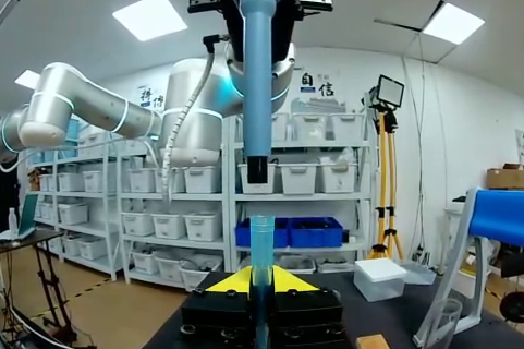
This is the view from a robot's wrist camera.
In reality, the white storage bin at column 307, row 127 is 0.271 m wide.
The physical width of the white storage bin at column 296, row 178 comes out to 0.255 m.
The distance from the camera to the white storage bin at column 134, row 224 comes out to 1.942 m.
